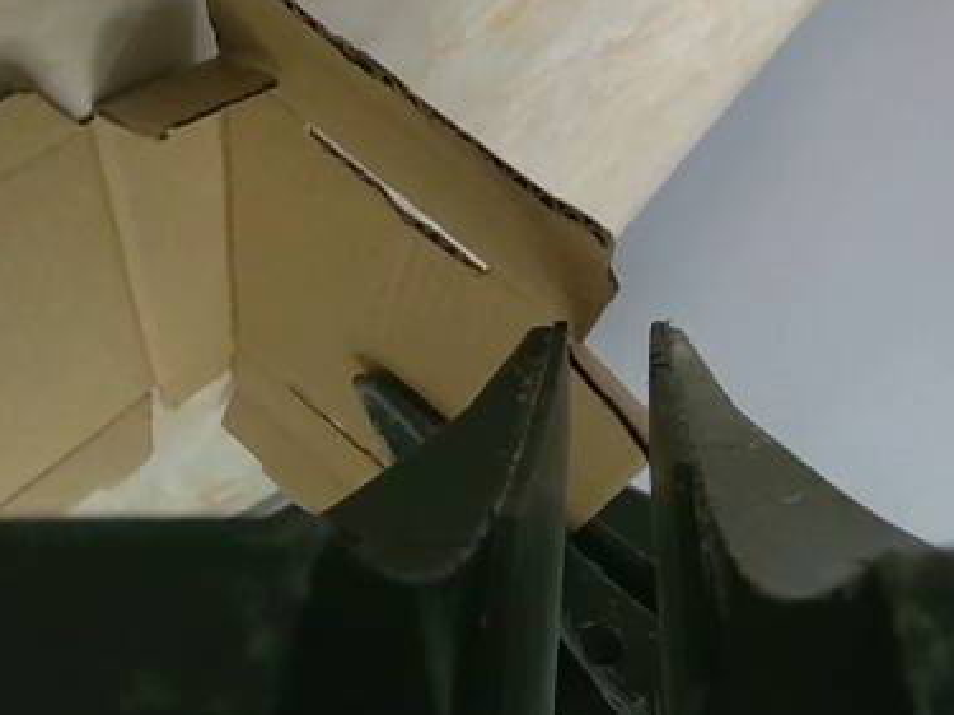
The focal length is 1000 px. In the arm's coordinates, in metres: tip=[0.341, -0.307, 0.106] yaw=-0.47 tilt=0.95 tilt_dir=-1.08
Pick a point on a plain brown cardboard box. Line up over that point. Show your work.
Plain brown cardboard box: pixel (263, 215)
Where the gripper would land: (439, 206)
Offset right in the image ≈ -0.022 m
Offset up in the image ≈ -0.053 m
Image right, in the arm's axes = (cos(yaw), sin(yaw)) = (cos(-0.47), sin(-0.47)) = (0.892, -0.453)
Image up, in the arm's axes = (-sin(yaw), cos(yaw)) = (0.453, 0.892)
Move = offset right * image right + offset up * image up = -0.022 * (0.892, -0.453) + (-0.053) * (0.453, 0.892) = (-0.044, -0.037) m
Goal = tip + move = (0.341, -0.307) + (-0.044, -0.037) = (0.297, -0.344) m
Distance to move = sqrt((-0.044)^2 + (-0.037)^2) = 0.057 m
Already lined up (within 0.02 m)? 0.057 >= 0.02, so no
